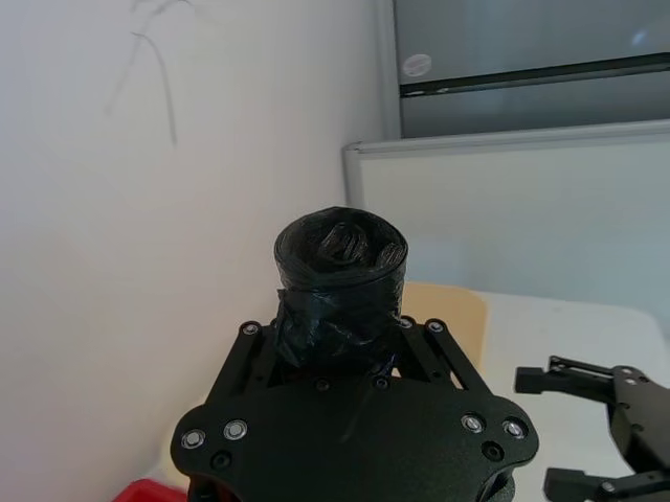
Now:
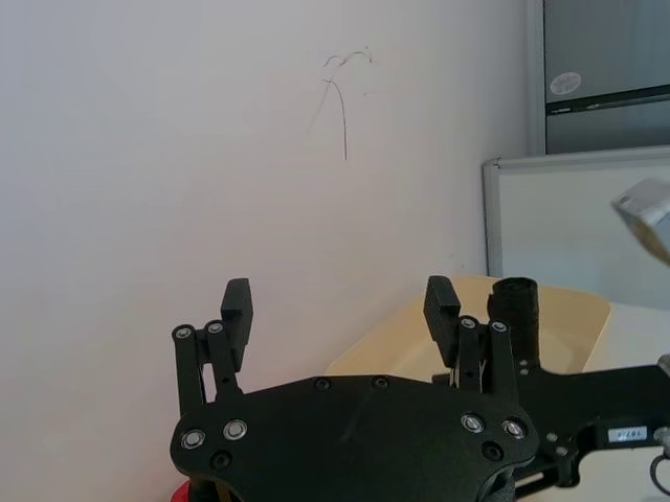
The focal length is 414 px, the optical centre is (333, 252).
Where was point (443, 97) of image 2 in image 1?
[296, 70]
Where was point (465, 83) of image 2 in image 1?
[319, 56]
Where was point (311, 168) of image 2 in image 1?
[120, 156]
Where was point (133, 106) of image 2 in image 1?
out of view
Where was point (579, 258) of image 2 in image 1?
[441, 243]
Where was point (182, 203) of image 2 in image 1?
out of view
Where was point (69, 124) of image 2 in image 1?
out of view
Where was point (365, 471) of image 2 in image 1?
on the gripper
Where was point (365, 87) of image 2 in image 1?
[195, 47]
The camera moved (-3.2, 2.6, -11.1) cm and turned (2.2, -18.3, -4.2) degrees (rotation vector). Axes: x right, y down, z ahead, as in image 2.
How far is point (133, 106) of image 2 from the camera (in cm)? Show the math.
Same point in image 1: out of view, so can't triangulate
Depth ~ 35.3 cm
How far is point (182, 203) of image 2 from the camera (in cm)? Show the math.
Same point in image 1: out of view, so can't triangulate
Depth ~ 40.0 cm
